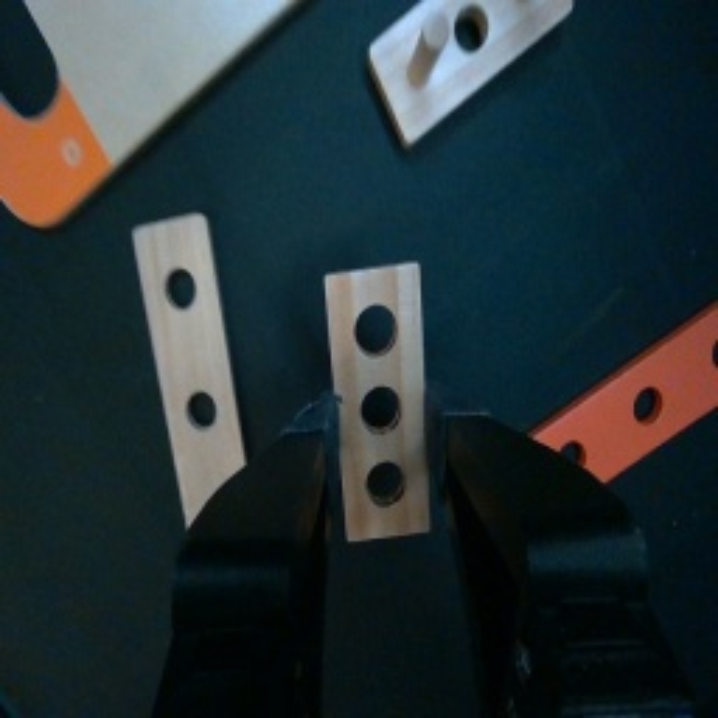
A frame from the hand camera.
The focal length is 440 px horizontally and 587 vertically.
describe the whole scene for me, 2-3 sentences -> Several flat parts with holes are spread over a dark surface, most of them pale wood and one reddish-orange. A two-tone piece with a cutout sits at the upper left, and a wooden piece with a peg standing in it is near the top. Black gripper fingers come in from the bottom, on either side of one of the wooden parts.
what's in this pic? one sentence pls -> A black gripper is at a small wooden block with holes, with other holed strips and an orange-and-pale flat piece around it on a dark surface.
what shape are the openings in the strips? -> They're round.
Distance of point (545, 593) from the lens, in m? Reply in plain English. -> Roughly 0.071 meters from the viewpoint.
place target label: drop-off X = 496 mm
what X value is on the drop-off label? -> The drop-off X is 496 mm.
